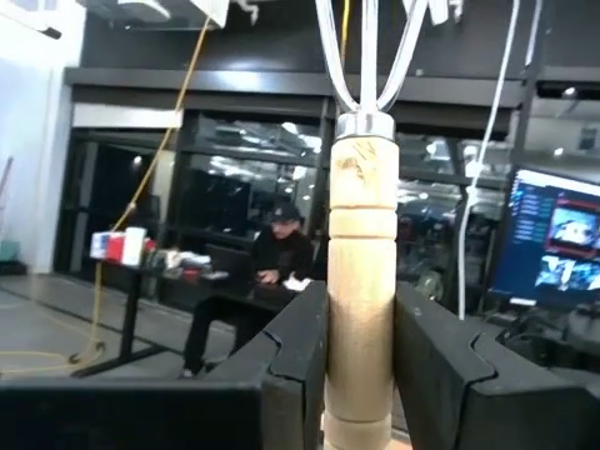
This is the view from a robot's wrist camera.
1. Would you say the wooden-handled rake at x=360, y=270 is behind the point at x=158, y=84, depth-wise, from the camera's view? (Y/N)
N
